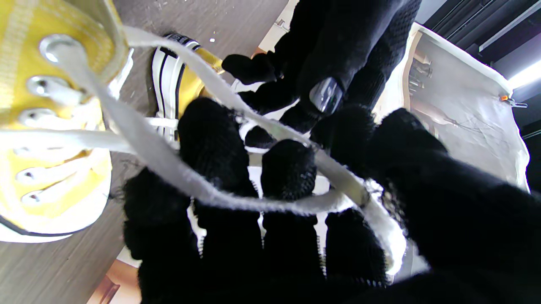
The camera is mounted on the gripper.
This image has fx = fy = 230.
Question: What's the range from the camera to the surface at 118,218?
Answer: 340 mm.

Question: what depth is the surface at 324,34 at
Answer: 115 mm from the camera.

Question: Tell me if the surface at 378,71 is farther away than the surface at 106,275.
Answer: No.

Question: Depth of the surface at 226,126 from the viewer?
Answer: It's roughly 79 mm from the lens.

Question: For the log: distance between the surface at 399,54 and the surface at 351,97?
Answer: My estimate is 36 mm.

